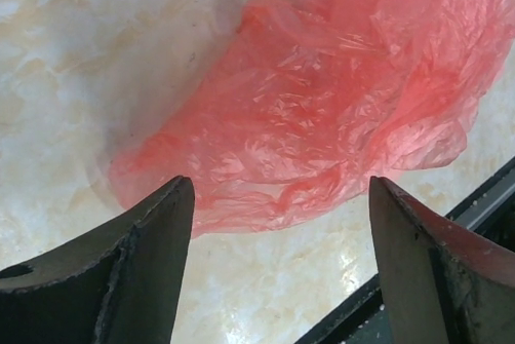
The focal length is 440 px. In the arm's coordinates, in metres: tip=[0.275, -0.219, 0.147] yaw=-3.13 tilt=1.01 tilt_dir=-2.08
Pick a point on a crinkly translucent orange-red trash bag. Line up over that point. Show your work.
Crinkly translucent orange-red trash bag: at (334, 100)
Where the gripper would land: (163, 161)
Offset right in the picture ≈ 0.081 m
Offset up in the picture ≈ 0.032 m
Picture right, in the arm's axes = (cos(yaw), sin(yaw)) = (cos(-3.13), sin(-3.13)) = (-1.000, -0.012)
Picture up, in the arm's axes = (-sin(yaw), cos(yaw)) = (0.012, -1.000)
Move = offset right × picture right + offset up × picture up = 0.081 × (-1.000, -0.012) + 0.032 × (0.012, -1.000) = (-0.081, -0.033) m
Target = tip + move = (0.275, -0.219) + (-0.081, -0.033) = (0.194, -0.252) m
Length of the move = √((-0.081)² + (-0.033)²) = 0.087 m
Lined up already (within 0.02 m)? 0.087 ≥ 0.02, so no
